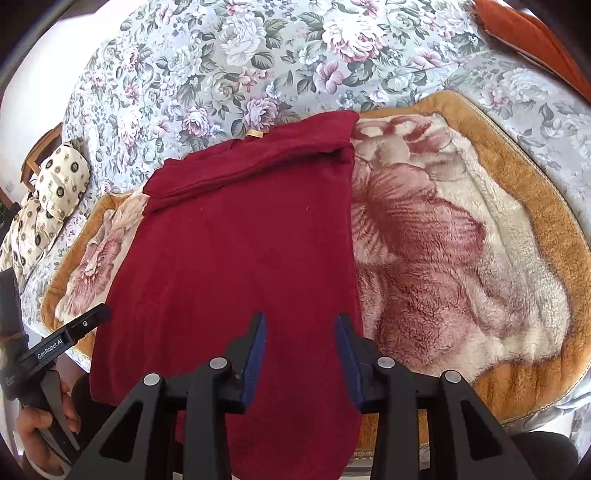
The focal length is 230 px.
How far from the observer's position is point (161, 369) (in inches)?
6.74

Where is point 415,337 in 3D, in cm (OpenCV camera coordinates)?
(7.7, 4.9, 12.9)

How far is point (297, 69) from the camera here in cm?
31.6

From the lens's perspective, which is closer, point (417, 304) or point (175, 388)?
point (175, 388)

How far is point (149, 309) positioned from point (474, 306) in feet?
0.990

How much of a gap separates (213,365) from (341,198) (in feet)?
0.581

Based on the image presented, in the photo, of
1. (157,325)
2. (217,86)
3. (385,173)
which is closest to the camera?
(157,325)

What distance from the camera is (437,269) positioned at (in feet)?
0.465

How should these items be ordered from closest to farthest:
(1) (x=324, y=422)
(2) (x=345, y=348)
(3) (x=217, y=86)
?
(2) (x=345, y=348) < (1) (x=324, y=422) < (3) (x=217, y=86)

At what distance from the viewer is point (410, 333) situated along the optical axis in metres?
0.132

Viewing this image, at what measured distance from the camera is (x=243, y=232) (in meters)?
0.219

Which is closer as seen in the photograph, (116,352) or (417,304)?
(417,304)

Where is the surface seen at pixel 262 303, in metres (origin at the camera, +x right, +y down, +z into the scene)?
(-0.028, 0.032, 0.173)

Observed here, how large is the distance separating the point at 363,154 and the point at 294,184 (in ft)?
0.318

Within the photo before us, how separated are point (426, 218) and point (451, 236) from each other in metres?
0.028

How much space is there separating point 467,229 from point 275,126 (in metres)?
0.405

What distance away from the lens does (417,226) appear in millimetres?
166

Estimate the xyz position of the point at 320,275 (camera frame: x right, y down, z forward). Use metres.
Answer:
(0.017, 0.010, 0.169)

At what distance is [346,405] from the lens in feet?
0.388

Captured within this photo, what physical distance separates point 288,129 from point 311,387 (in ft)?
1.128

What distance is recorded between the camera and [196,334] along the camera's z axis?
179 mm

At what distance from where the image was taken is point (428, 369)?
0.386 ft
